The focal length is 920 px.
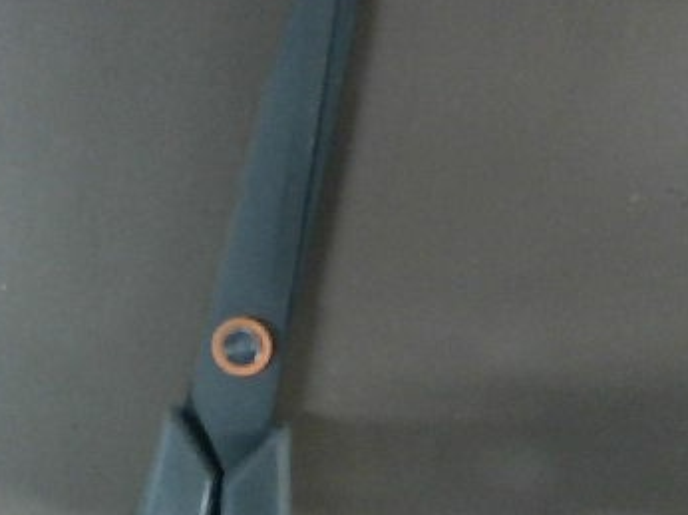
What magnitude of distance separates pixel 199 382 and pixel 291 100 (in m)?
0.05

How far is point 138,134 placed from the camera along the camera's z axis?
16.0 cm

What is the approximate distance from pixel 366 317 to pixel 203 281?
0.03 m

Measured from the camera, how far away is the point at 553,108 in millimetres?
157

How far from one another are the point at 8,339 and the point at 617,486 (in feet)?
0.37

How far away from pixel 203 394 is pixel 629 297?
0.244 feet

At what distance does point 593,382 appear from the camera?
0.530 feet

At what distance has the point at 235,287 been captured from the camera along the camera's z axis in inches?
6.14

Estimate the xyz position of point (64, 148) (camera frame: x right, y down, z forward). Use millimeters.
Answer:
(-50, -19, 162)

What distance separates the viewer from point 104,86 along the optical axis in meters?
0.16

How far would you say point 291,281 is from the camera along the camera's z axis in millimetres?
155

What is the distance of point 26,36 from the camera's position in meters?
0.16

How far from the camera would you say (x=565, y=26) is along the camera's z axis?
0.508 feet

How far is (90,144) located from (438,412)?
78 millimetres

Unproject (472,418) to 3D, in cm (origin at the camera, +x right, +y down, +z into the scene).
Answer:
(2.3, 2.9, 16.4)

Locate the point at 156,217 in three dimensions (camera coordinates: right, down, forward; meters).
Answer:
(-0.033, -0.007, 0.162)

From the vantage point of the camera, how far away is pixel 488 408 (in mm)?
163

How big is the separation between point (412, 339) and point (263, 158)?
0.134ft
